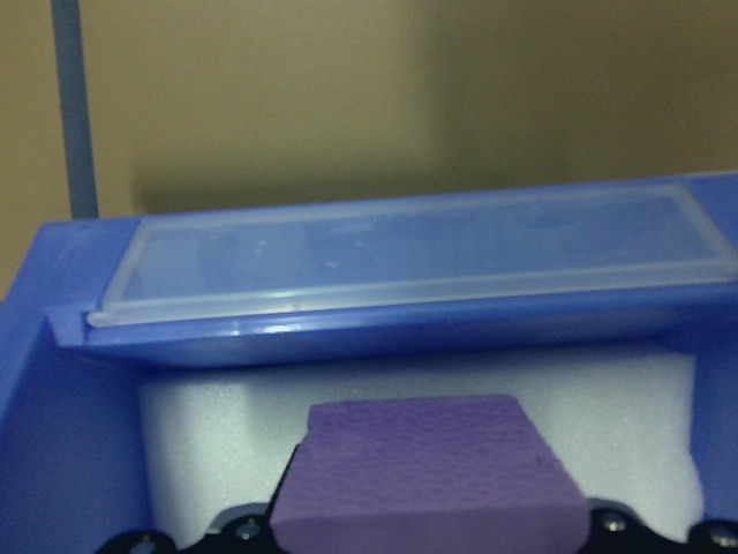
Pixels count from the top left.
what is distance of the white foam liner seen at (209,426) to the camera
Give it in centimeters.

16.6 centimeters or so.

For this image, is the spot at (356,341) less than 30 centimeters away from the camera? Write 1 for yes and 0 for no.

1

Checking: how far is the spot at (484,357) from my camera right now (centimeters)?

The spot at (484,357) sits about 16.4 centimeters away.

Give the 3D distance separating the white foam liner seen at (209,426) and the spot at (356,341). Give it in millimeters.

Around 61 millimeters, point to point.

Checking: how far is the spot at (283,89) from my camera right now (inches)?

Depth: 7.4 inches.

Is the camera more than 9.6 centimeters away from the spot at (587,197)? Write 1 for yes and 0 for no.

1

